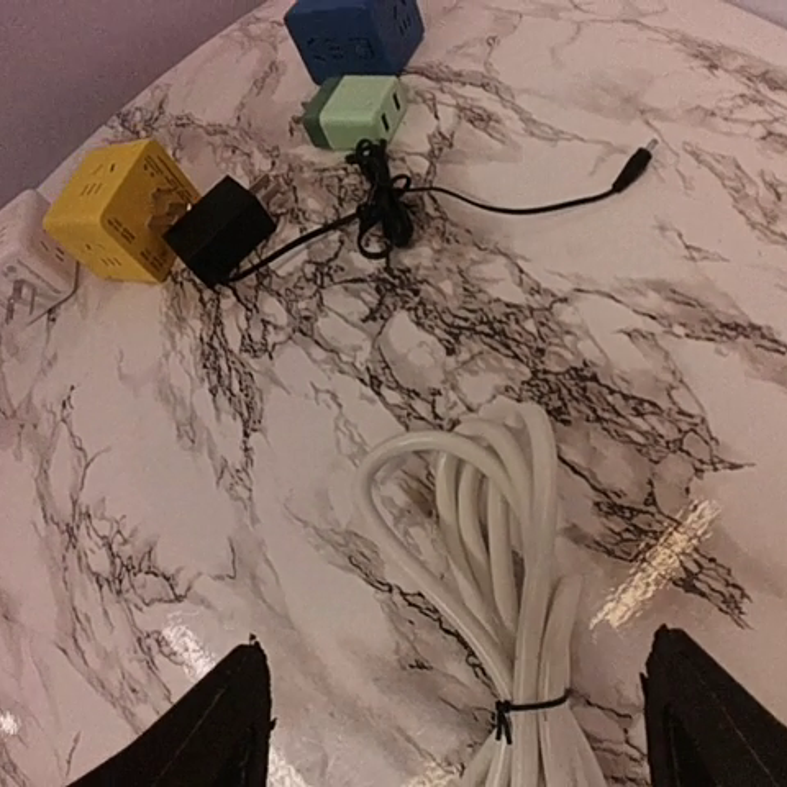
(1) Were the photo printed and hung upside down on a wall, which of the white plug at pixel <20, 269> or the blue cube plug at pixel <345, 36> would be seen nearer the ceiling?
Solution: The white plug.
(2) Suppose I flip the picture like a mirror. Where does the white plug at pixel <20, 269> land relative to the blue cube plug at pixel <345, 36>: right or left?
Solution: Right.
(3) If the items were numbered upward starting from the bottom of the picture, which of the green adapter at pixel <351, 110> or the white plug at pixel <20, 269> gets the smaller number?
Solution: The white plug.
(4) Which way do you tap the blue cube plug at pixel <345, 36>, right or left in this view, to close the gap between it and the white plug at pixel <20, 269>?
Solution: Left.
